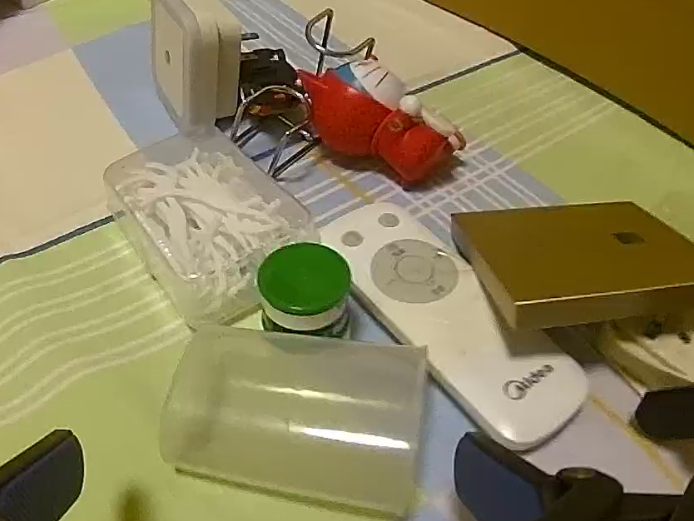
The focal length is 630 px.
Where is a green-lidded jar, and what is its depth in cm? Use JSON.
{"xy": [304, 293], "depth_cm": 19.8}
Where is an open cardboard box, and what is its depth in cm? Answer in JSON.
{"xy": [660, 10], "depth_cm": 25.4}
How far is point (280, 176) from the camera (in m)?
0.286
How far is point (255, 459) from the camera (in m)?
0.181
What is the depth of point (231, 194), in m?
0.247
